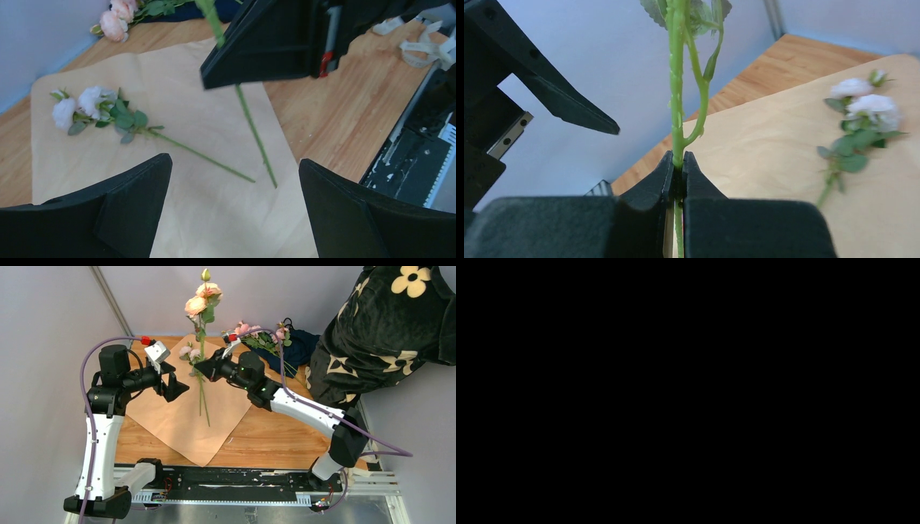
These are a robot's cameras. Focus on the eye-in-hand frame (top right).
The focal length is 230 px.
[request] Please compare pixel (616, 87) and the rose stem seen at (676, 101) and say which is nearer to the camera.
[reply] the rose stem seen at (676, 101)
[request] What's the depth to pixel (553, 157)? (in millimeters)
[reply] about 601mm
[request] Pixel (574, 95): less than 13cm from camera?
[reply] no
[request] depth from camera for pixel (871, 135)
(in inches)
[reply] about 15.0in
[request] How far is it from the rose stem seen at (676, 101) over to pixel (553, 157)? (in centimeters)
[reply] about 61.5cm
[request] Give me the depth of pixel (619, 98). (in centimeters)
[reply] about 60.8cm
